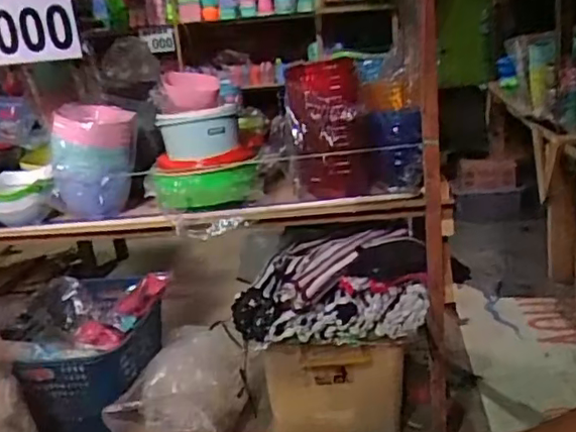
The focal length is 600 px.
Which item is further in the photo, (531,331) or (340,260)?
(531,331)

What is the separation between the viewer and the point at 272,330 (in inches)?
53.68

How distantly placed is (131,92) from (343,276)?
856 mm

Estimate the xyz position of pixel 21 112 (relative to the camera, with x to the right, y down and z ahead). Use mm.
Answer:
(-730, -284, 1653)

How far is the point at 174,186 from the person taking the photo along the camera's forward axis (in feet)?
4.236

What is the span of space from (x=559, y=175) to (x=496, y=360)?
801mm

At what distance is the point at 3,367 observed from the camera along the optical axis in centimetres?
142.2

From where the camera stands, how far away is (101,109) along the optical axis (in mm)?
1435

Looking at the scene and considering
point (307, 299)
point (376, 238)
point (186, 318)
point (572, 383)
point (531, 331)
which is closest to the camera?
point (307, 299)

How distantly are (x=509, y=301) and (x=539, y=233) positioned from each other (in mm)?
579

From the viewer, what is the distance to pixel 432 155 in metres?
1.226

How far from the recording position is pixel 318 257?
4.694ft

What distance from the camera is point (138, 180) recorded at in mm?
1362

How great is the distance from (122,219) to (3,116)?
22.49 inches

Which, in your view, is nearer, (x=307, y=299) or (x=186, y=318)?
(x=307, y=299)

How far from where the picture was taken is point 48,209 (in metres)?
1.372

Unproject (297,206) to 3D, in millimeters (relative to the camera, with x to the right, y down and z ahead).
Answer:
(20, -21, 1316)

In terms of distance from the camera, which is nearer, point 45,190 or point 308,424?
point 45,190

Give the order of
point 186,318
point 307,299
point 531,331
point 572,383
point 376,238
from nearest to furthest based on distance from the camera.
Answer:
point 307,299, point 376,238, point 572,383, point 531,331, point 186,318

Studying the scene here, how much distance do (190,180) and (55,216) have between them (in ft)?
1.151

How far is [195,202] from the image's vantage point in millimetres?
1297

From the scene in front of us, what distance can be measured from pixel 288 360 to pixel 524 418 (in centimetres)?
68.2

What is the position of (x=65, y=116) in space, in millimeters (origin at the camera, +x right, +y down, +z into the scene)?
(-498, -222, 1347)
